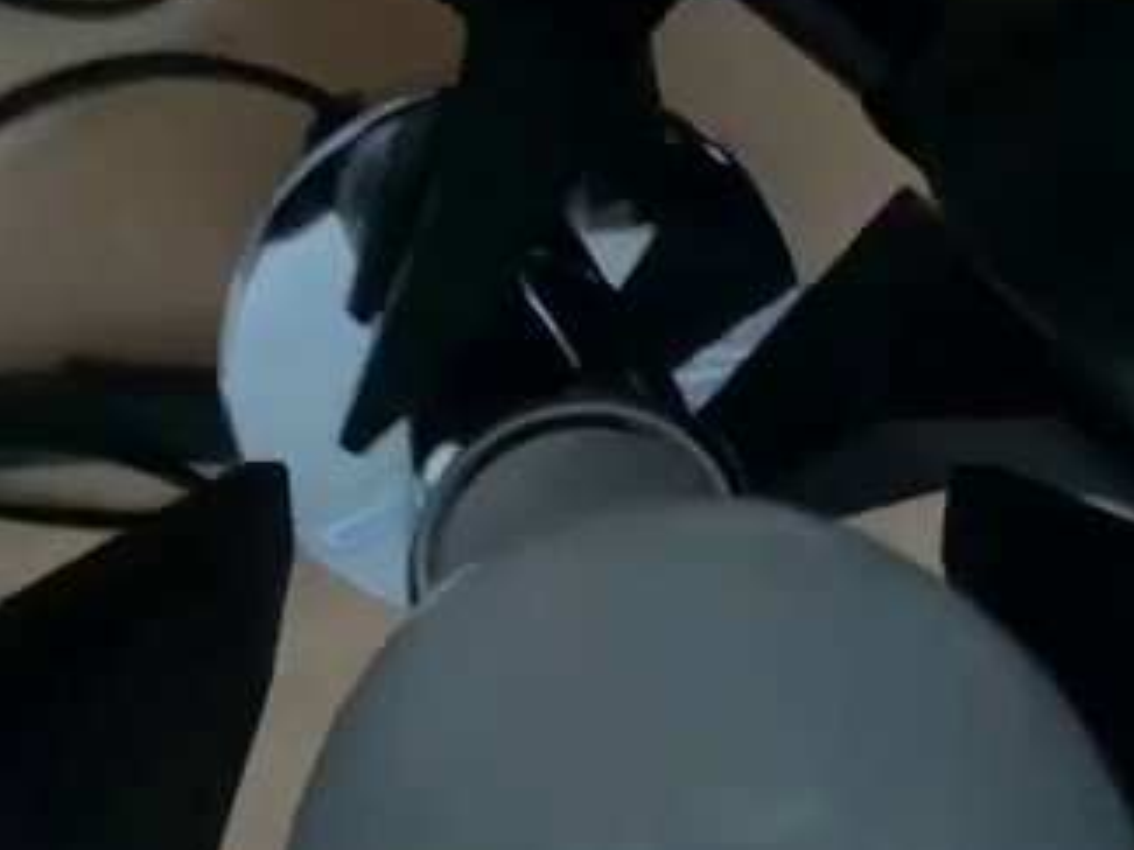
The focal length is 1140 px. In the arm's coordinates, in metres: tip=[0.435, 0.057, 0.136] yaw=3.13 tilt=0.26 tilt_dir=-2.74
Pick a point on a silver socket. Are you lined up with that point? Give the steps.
Silver socket: at (470, 487)
Going straight down, the gripper lands at: (621, 497)
Gap right in the picture ~ -0.011 m
Gap up in the picture ~ -0.006 m
Picture right, in the arm's axes = (cos(yaw), sin(yaw)) = (cos(3.13), sin(3.13)) = (-1.000, 0.012)
Picture up, in the arm's axes = (-sin(yaw), cos(yaw)) = (-0.012, -1.000)
Move = gap right * picture right + gap up * picture up = -0.011 * (-1.000, 0.012) + (-0.006) * (-0.012, -1.000) = (0.011, 0.006) m
New position = tip + move = (0.435, 0.057) + (0.011, 0.006) = (0.446, 0.063) m
Distance to move = sqrt(0.011**2 + 0.006**2) = 0.013 m
Lined up (within 0.02 m)? 0.013 < 0.02, so yes
